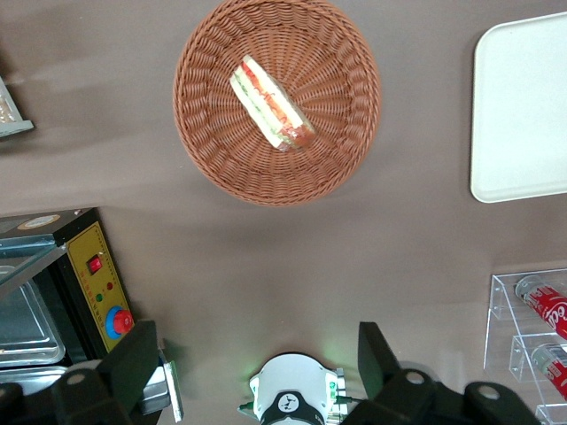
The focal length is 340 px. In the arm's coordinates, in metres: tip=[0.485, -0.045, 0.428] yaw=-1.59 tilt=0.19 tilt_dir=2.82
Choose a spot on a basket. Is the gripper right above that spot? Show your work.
Basket: at (213, 159)
Spot straight below the gripper: (291, 161)
Gap right in the image ≈ -0.120 m
Gap up in the image ≈ 0.008 m
Image right, in the arm's axes = (cos(yaw), sin(yaw)) = (cos(-1.59), sin(-1.59)) = (-0.019, -1.000)
Image up, in the arm's axes = (-sin(yaw), cos(yaw)) = (1.000, -0.019)
Move = gap right × image right + gap up × image up = -0.120 × (-0.019, -1.000) + 0.008 × (1.000, -0.019) = (0.010, 0.120) m
Goal = tip + move = (0.485, -0.045) + (0.010, 0.120) = (0.495, 0.075) m
Distance to move = √(0.010² + 0.120²) = 0.120 m
Lined up (within 0.02 m)? 0.120 ≥ 0.02, so no
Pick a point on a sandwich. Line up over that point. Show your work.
Sandwich: at (270, 104)
Spot straight below the gripper: (291, 161)
Gap right in the image ≈ -0.024 m
Gap up in the image ≈ 0.092 m
Image right, in the arm's axes = (cos(yaw), sin(yaw)) = (cos(-1.59), sin(-1.59)) = (-0.019, -1.000)
Image up, in the arm's axes = (-sin(yaw), cos(yaw)) = (1.000, -0.019)
Move = gap right × image right + gap up × image up = -0.024 × (-0.019, -1.000) + 0.092 × (1.000, -0.019) = (0.092, 0.022) m
Goal = tip + move = (0.485, -0.045) + (0.092, 0.022) = (0.577, -0.023) m
Distance to move = √(0.092² + 0.022²) = 0.095 m
Lined up before moving (within 0.02 m)? 0.095 ≥ 0.02, so no
